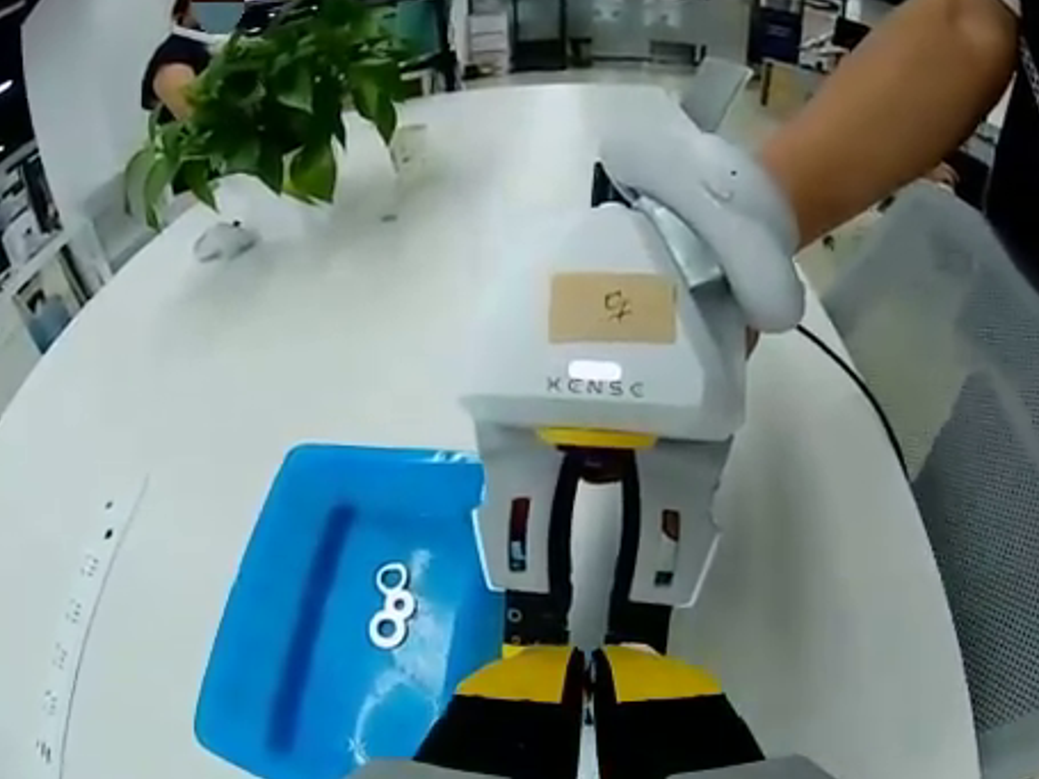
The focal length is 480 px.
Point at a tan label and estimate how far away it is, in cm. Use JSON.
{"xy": [599, 307], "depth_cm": 9.6}
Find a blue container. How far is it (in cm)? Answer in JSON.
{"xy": [304, 700], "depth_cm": 18.3}
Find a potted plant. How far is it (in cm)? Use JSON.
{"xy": [268, 101], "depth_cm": 33.3}
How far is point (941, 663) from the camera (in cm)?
19.1
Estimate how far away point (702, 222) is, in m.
0.095
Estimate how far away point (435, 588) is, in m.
0.232
